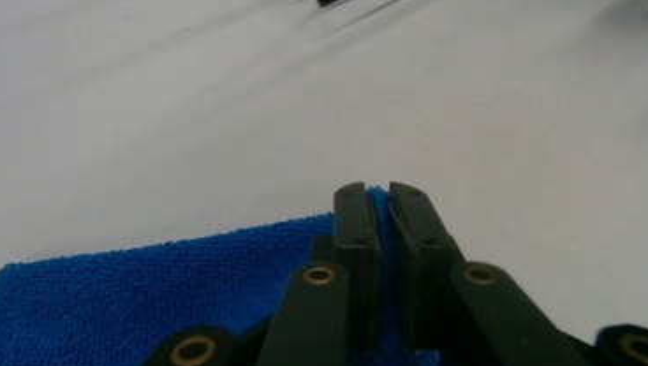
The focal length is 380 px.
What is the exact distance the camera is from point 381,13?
0.258 m

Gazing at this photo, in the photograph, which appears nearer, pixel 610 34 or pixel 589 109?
pixel 589 109

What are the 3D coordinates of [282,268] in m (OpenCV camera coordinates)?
(-0.014, 0.029, 0.127)

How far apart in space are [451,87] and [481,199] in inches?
3.03

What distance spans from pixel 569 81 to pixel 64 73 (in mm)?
292

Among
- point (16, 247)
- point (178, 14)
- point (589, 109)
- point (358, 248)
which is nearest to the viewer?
point (358, 248)

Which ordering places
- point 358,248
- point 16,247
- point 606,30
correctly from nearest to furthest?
point 358,248 → point 16,247 → point 606,30

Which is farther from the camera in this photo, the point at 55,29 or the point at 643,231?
the point at 55,29

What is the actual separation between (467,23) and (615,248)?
169 mm

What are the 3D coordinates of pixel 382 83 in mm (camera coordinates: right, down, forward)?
(34, -57, 219)

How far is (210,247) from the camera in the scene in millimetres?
122

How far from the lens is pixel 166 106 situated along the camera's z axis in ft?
0.652

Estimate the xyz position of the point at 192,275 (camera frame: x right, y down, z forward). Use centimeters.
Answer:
(-4.0, 2.8, 11.7)

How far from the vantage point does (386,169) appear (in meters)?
0.186

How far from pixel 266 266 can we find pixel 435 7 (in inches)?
8.97

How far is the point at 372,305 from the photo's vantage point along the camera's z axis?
0.253 feet

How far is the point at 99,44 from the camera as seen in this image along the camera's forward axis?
0.726 ft

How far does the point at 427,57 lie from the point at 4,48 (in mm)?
239

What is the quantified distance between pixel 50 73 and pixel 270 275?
17.5 cm

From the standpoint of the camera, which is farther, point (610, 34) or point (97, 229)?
point (610, 34)

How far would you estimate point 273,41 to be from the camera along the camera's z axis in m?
0.234

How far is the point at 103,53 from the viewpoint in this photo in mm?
217

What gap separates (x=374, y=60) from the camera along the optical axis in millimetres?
230
